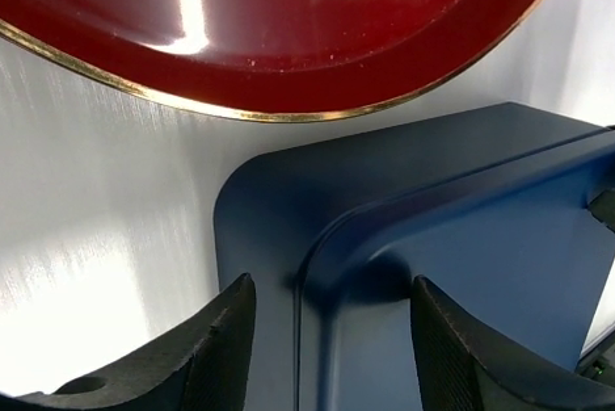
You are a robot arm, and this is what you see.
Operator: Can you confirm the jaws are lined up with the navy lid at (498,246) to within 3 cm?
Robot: Nope.
